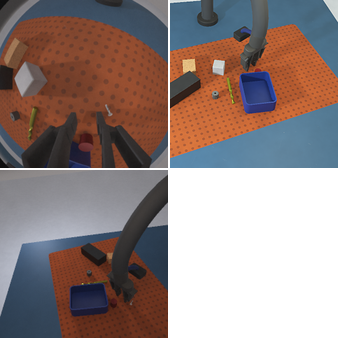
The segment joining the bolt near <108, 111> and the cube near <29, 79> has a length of 13 cm.
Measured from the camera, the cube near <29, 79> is 8 cm away.
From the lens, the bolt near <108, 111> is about 11 cm away.
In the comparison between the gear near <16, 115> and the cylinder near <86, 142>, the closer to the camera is the cylinder.
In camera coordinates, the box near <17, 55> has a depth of 11 cm.
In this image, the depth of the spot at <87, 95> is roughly 12 cm.
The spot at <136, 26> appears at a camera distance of 11 cm.
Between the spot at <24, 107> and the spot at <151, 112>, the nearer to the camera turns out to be the spot at <151, 112>.
